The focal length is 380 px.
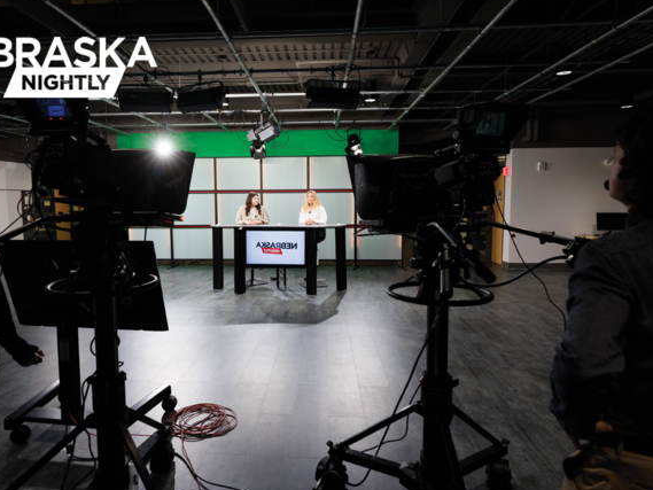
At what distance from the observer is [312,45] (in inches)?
202

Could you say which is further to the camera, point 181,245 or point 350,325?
point 181,245

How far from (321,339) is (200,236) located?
5479mm

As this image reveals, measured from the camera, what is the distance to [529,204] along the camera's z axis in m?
7.42

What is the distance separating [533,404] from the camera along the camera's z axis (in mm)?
2589

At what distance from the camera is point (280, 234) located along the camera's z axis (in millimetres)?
5494

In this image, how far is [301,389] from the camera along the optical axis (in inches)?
107

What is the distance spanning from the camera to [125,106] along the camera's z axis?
522 centimetres

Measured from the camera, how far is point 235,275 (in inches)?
218

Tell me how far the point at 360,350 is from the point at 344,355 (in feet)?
0.61

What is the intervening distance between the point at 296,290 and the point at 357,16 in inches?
146

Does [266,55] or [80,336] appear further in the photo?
[266,55]

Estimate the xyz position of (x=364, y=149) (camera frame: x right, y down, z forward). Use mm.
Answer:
(835, -2154, 8473)

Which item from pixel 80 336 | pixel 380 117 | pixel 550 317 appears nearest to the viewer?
pixel 80 336

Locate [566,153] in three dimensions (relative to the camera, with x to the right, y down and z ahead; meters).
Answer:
(4.50, -1.75, 7.31)

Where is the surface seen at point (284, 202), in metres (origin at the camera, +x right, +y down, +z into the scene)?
(-0.96, -0.96, 8.33)

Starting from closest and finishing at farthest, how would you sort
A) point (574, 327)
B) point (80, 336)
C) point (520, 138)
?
point (574, 327) → point (80, 336) → point (520, 138)

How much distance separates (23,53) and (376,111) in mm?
6287

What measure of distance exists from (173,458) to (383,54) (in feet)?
18.7

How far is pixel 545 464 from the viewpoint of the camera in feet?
6.57

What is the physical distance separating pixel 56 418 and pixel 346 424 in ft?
5.38

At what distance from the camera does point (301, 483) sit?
1.83 meters

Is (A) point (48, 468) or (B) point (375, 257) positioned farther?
(B) point (375, 257)
